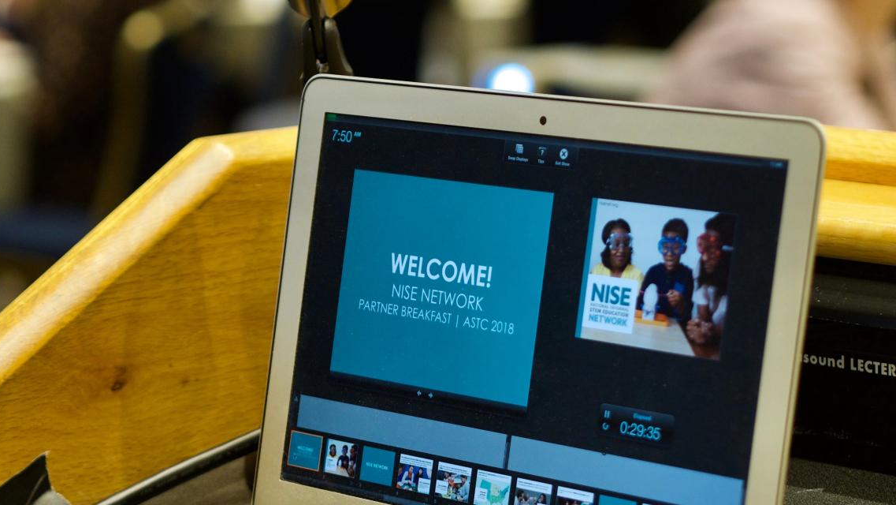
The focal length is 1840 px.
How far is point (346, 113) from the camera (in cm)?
86.2
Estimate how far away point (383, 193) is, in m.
0.851
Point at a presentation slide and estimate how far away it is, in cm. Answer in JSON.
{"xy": [442, 284], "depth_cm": 83.3}
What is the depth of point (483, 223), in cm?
82.8
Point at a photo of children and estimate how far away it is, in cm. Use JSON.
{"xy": [656, 278], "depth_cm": 79.0}
